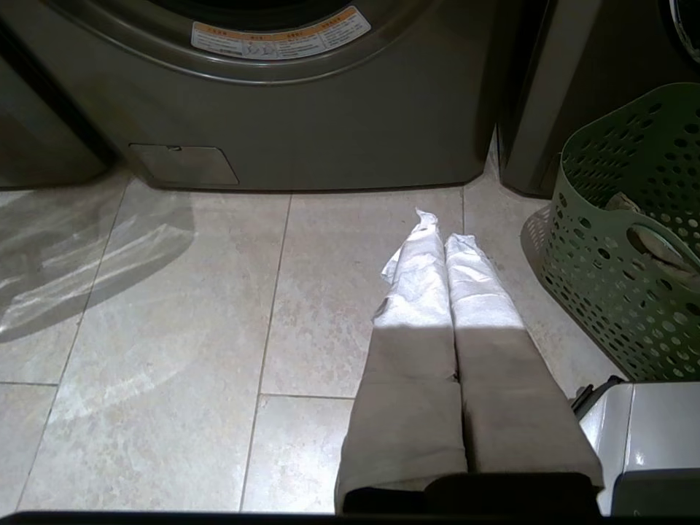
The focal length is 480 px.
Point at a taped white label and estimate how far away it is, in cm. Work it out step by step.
Location: (335, 31)
Edges: (193, 45), (370, 27)
Apparent size = sqrt((370 - 193)^2 + (45 - 27)^2) = 178 px
Real size ≈ 23.4 cm
Depth = focal length * real size / apparent size = 480 * 23.4 / 178 = 63.1 cm
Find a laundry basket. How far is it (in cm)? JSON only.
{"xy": [682, 150], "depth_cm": 69.8}
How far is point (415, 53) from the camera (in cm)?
62.5
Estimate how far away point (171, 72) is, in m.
0.635
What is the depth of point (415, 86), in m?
0.676
